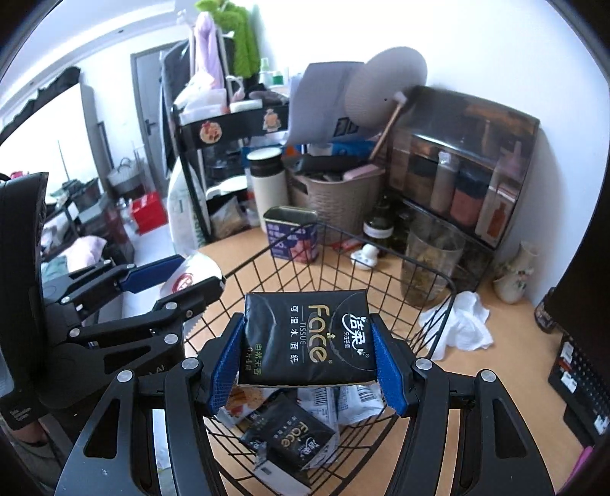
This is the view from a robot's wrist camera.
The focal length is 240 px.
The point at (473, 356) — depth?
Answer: Close to 25.4 cm.
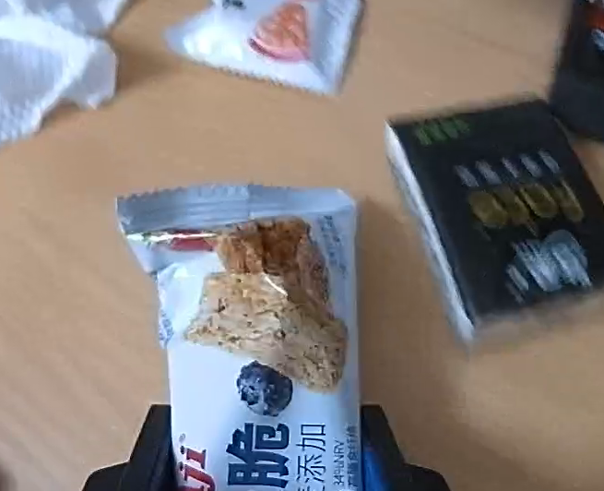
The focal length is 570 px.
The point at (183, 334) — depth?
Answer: Close to 10.9 cm.
